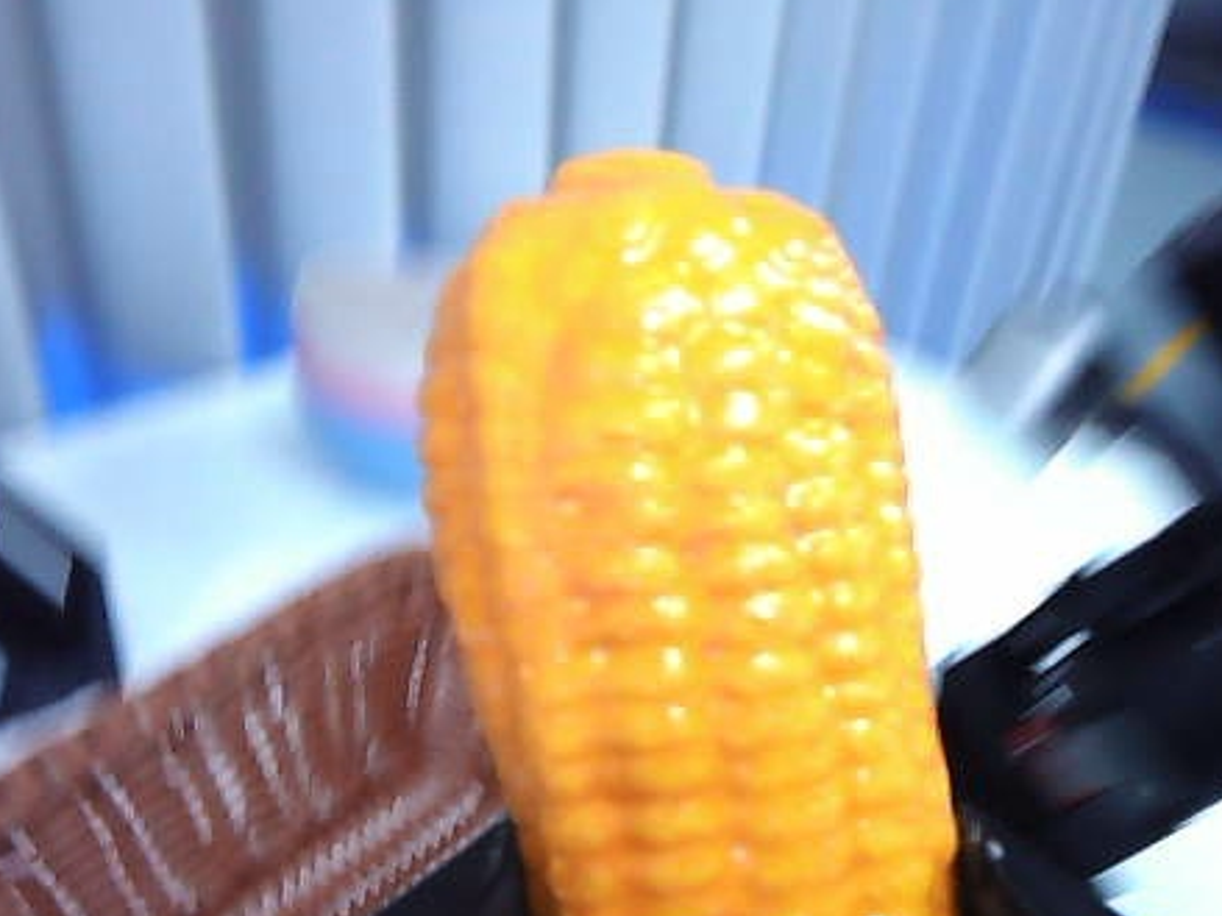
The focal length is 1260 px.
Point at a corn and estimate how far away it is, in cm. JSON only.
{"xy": [694, 708], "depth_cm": 10.9}
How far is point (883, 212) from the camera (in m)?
1.44
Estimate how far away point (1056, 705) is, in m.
0.31
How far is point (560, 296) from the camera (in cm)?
10.5
